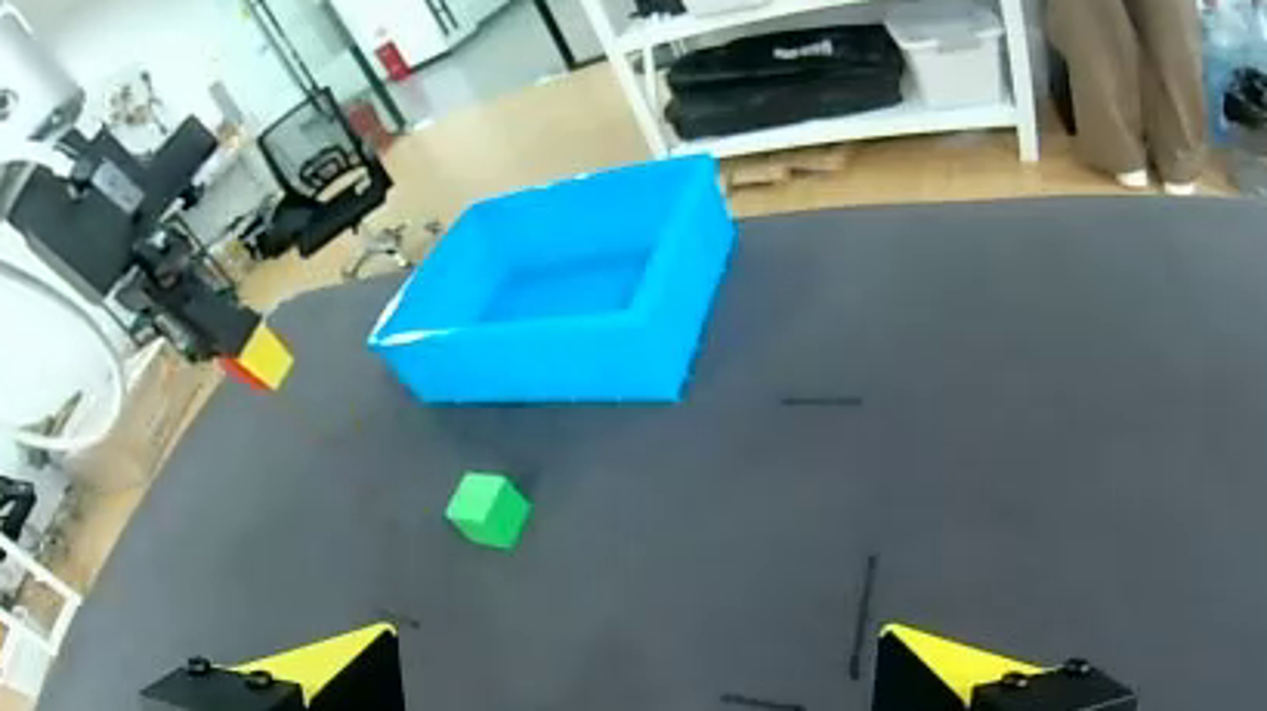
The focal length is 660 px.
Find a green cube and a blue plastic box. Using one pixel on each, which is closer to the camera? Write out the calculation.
Green cube: at (492, 511), depth ≈ 34.9 cm
Blue plastic box: at (567, 292), depth ≈ 50.6 cm
Compare the depths: 34.9 < 50.6
Answer: green cube
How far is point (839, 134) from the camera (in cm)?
168.0
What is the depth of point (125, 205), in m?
0.235
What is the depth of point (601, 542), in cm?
34.2
